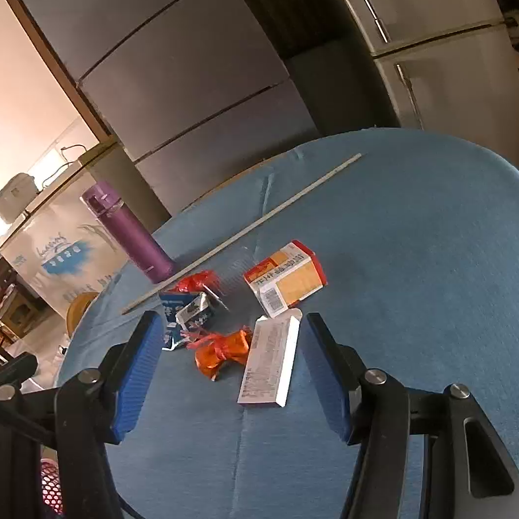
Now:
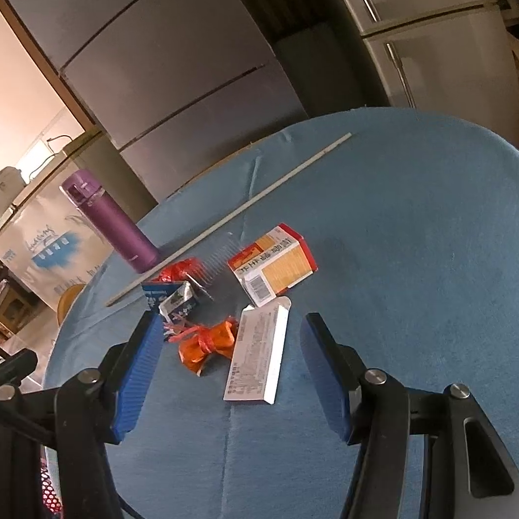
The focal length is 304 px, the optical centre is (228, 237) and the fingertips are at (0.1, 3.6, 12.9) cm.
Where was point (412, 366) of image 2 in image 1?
[413, 372]
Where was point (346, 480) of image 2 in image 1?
[348, 480]
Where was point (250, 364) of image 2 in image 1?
[263, 369]
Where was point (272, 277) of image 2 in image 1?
[285, 290]
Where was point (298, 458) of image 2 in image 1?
[306, 457]
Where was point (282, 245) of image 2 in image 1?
[295, 260]
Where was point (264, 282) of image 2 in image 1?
[278, 294]
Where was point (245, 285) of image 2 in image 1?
[260, 297]
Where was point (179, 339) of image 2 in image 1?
[196, 346]
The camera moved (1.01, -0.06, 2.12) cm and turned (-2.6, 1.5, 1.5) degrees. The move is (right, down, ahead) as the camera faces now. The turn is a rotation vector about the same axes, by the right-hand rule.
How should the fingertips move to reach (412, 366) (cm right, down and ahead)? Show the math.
Match in image 1: (413, 372)
Lens distortion: too large to triangulate
Depth ~ 19.4 cm
Right of the camera ~ 14.7 cm
Down from the camera ~ 10.3 cm
From the fingertips = (right, down, depth) - fingertips = (14.7, 10.3, 19.4) - (0.1, 3.6, 12.9) = (14.6, 6.7, 6.5) cm
If I closed now, would that point be between the fingertips? no
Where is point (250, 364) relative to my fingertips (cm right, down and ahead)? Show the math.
Match in image 1: (263, 369)
Lens distortion: too large to triangulate
Depth ~ 26.6 cm
Right of the camera ~ 2.1 cm
Down from the camera ~ 11.8 cm
From the fingertips = (right, down, depth) - fingertips = (2.1, 11.8, 26.6) - (0.1, 3.6, 12.9) = (2.0, 8.2, 13.7) cm
If I closed now, would that point be between the fingertips? no
